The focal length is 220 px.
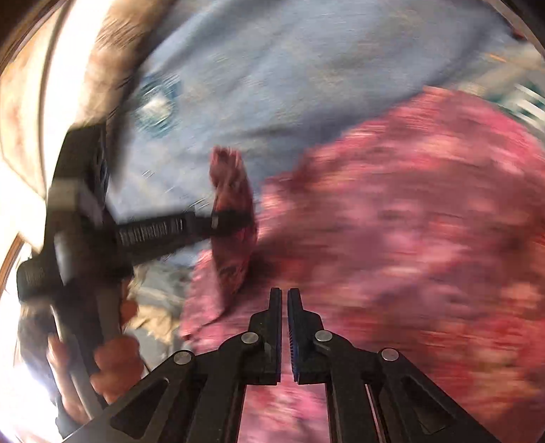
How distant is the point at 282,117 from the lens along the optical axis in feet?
0.947

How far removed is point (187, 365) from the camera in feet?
0.194

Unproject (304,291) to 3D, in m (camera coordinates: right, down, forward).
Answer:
(0.023, 0.050, 0.151)

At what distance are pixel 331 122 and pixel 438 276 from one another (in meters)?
0.249

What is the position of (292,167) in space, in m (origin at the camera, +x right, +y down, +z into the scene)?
(0.030, -0.082, 0.327)

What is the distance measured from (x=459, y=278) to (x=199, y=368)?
11.3 cm

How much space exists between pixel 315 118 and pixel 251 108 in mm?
98

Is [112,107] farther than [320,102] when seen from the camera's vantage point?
Yes

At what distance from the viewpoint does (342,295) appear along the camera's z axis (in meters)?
0.120

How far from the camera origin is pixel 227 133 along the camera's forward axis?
0.333 metres

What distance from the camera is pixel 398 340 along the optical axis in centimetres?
7.8

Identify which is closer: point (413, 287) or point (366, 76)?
point (413, 287)

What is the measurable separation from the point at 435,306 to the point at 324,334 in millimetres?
53

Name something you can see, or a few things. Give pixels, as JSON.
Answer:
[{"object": "pink floral garment", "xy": [416, 242]}]

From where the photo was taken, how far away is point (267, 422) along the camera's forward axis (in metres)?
0.105

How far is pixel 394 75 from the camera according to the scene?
199 millimetres

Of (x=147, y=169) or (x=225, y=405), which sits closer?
(x=225, y=405)

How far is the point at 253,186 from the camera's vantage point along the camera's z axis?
370 millimetres
